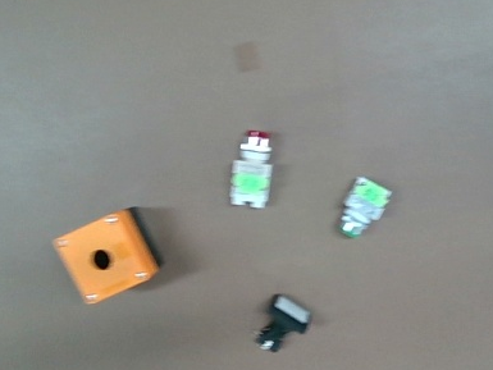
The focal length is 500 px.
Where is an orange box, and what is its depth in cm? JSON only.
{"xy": [106, 256], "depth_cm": 51.8}
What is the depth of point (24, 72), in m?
0.538
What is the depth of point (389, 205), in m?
0.572
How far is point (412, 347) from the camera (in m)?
0.603
